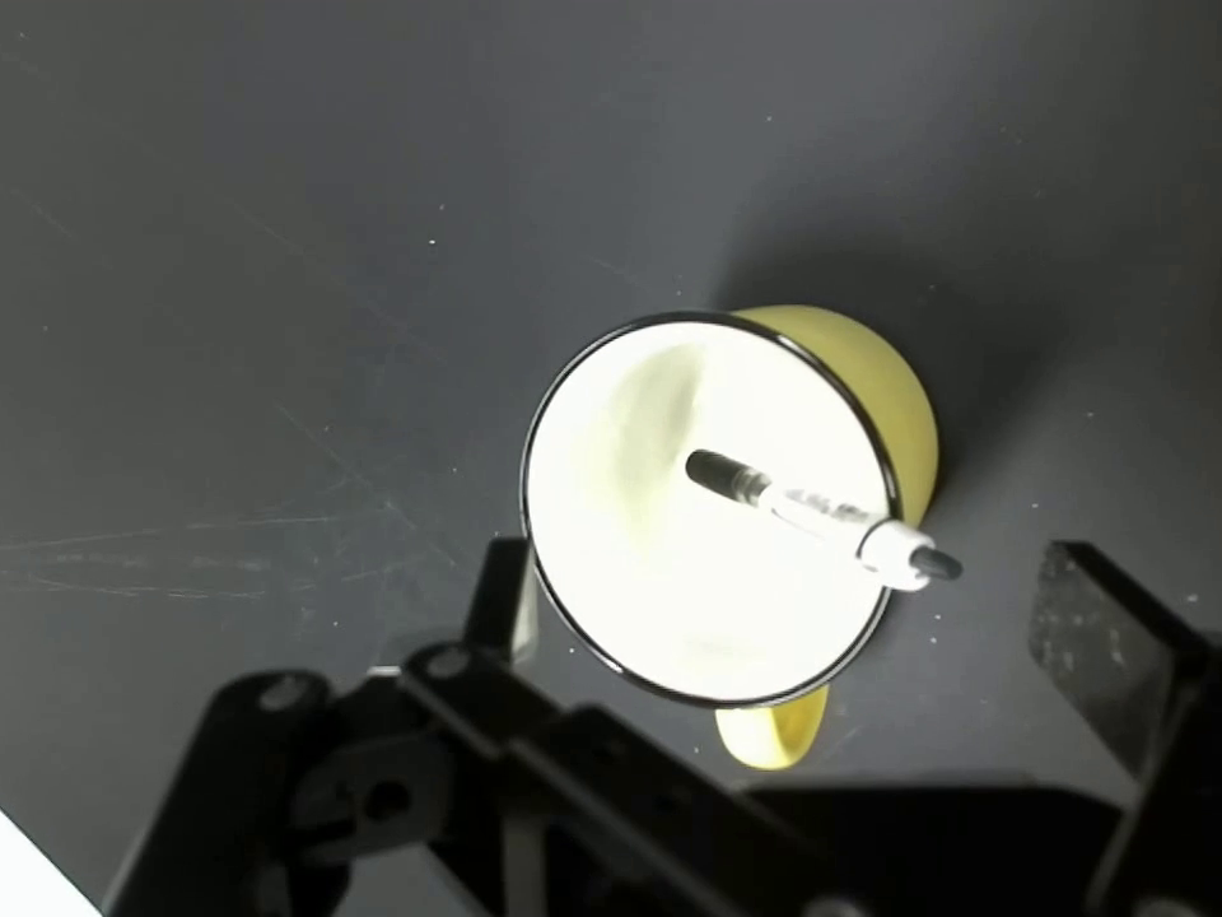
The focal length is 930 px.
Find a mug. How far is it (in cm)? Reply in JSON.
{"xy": [704, 596], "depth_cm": 25.6}
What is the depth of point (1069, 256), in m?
0.256
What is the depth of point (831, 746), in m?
0.324
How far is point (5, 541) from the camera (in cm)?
53.6
